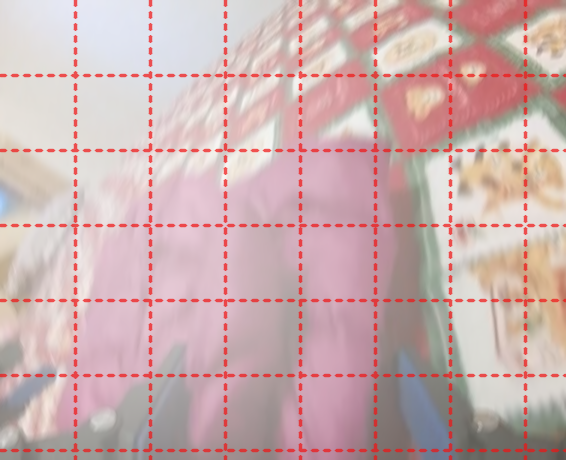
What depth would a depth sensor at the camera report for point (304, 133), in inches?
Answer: Approx. 11.1 inches
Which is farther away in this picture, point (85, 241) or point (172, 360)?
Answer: Point (85, 241)
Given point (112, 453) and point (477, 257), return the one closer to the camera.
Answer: Point (112, 453)
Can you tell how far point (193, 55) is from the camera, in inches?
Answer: Approx. 70.8 inches
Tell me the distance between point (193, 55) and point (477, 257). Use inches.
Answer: Approx. 80.3 inches
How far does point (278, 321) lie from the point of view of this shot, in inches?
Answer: Approx. 4.2 inches
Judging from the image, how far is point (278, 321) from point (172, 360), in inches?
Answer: Approx. 1.4 inches
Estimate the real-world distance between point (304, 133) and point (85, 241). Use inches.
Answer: Approx. 29.5 inches
